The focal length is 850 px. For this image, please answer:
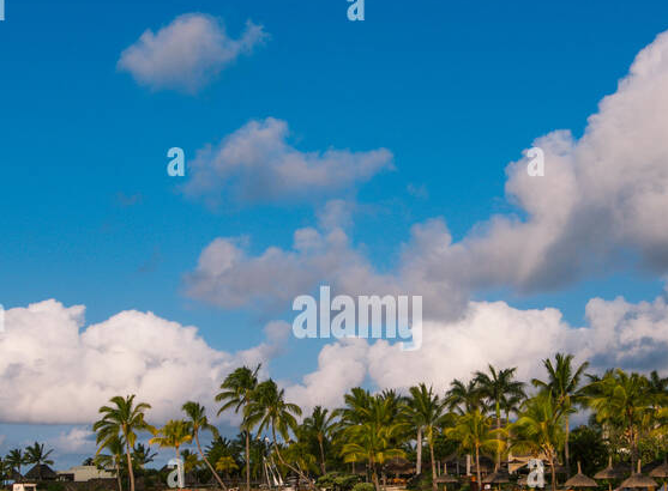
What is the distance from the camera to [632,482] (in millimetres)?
50677

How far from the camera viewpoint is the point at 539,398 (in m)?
66.1

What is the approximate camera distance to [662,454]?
6440 cm

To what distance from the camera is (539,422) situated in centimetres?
6434

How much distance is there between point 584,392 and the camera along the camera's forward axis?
66189 mm

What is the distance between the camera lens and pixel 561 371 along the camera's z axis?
69.5 metres

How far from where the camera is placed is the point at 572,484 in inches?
2217
